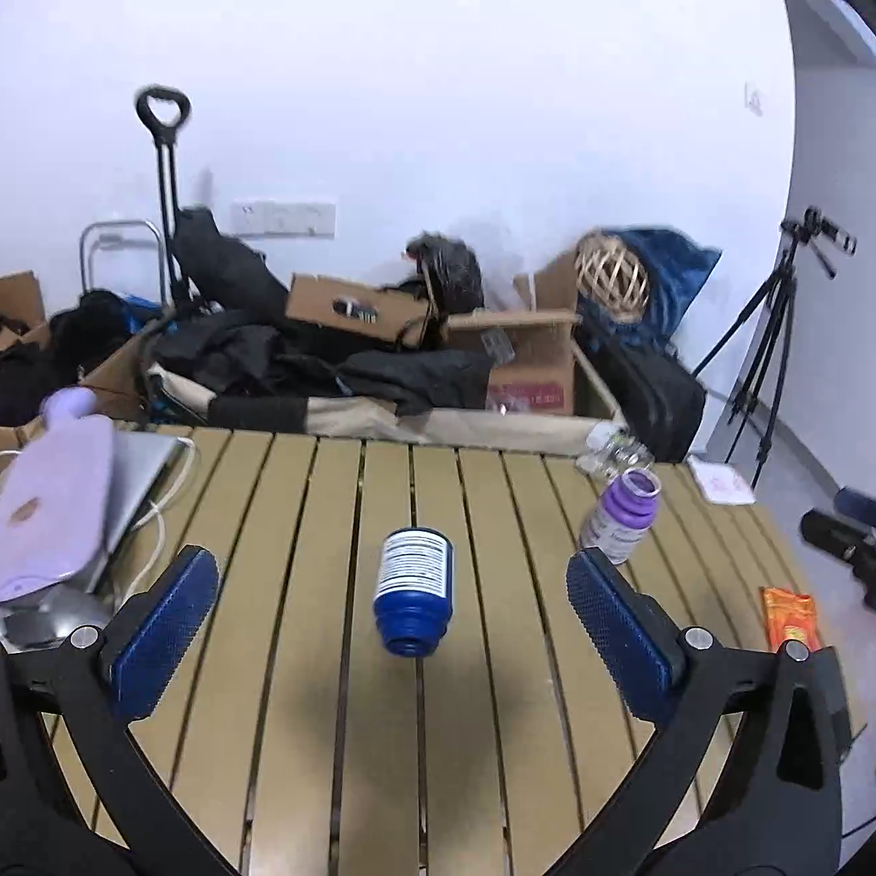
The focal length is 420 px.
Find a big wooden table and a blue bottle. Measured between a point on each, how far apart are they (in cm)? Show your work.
Big wooden table: pixel (325, 674), depth ≈ 27.9 cm
Blue bottle: pixel (413, 590), depth ≈ 26.8 cm
Difference across the image ≈ 10.3 cm
Depth difference = 27.9 - 26.8 = 1.1 cm
Total distance = sqrt(difference across the image^2 + depth difference^2) = sqrt(10.3^2 + 1.1^2) = 10.4 cm
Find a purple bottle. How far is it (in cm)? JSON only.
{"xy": [623, 517], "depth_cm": 34.4}
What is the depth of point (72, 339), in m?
0.571
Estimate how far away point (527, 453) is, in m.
0.529
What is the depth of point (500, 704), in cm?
26.3
